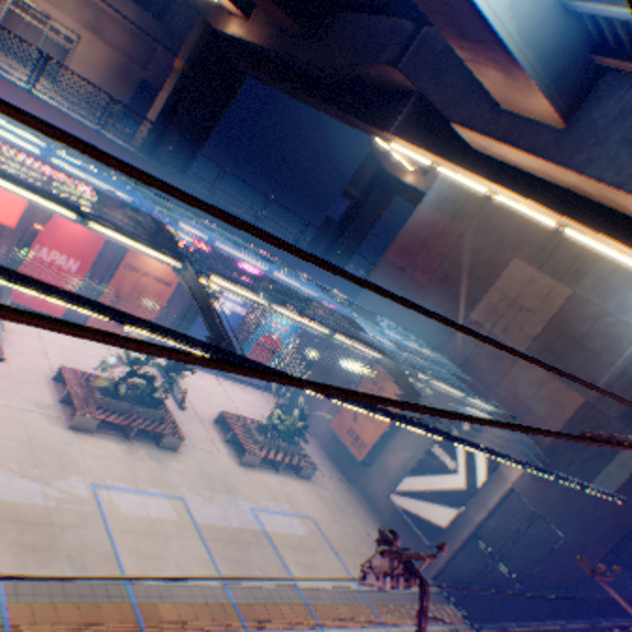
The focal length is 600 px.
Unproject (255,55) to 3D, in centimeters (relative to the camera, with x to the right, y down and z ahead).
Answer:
(-278, -1143, 2718)

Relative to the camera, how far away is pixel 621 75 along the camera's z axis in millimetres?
13695

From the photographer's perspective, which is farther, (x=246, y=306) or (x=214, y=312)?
(x=246, y=306)

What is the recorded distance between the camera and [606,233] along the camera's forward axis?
14243mm

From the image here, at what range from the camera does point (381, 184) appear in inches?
1564

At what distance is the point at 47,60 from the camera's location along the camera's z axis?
18896 mm

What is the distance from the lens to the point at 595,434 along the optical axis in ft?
23.9

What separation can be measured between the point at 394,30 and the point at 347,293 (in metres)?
13.5

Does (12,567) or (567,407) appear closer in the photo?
(12,567)

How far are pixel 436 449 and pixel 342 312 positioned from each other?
8515 mm

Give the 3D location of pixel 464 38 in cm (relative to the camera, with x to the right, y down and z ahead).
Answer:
(302, -571, 1309)

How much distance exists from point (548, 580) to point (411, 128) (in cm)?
2452

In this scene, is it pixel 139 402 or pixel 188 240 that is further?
pixel 188 240

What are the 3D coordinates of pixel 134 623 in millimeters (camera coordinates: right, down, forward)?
(-3965, 6695, 12381)

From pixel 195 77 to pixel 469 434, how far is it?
71.1 ft

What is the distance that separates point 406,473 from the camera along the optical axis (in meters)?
24.6

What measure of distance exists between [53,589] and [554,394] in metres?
18.1

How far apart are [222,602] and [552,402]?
14.2 m

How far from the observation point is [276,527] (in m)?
19.5

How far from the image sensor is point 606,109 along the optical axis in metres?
13.7

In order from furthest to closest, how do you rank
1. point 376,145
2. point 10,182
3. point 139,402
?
point 376,145
point 139,402
point 10,182

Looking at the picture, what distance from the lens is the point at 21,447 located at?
1508 centimetres

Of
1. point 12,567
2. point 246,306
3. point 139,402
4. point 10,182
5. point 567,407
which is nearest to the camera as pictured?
point 10,182
